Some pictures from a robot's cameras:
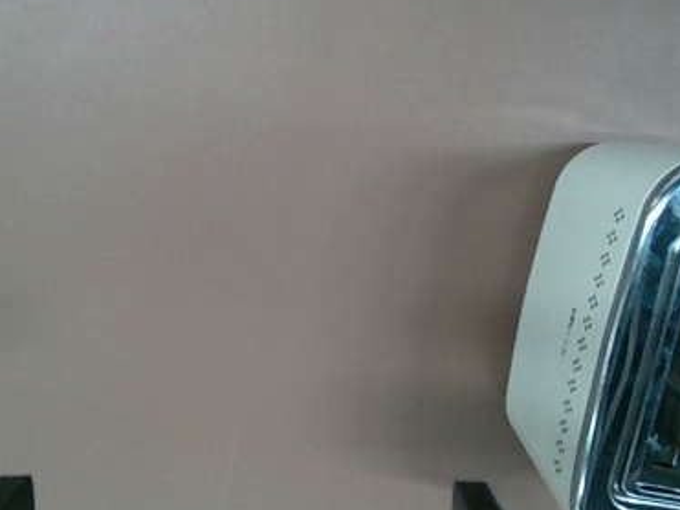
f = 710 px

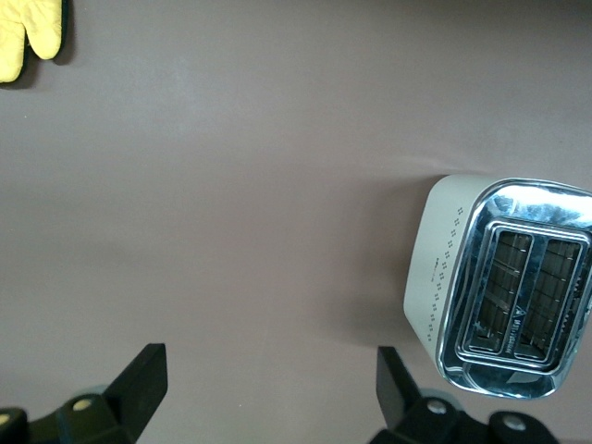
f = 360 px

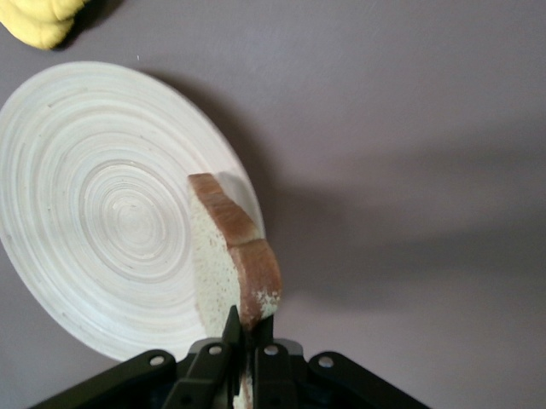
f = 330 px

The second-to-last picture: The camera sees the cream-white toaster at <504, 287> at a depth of 41.1cm.
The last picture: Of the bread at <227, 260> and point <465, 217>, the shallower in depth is the bread at <227, 260>.
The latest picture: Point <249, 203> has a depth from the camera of 25.6cm.
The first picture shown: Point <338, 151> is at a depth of 55.0cm.
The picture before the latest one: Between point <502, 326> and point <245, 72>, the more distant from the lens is point <245, 72>.
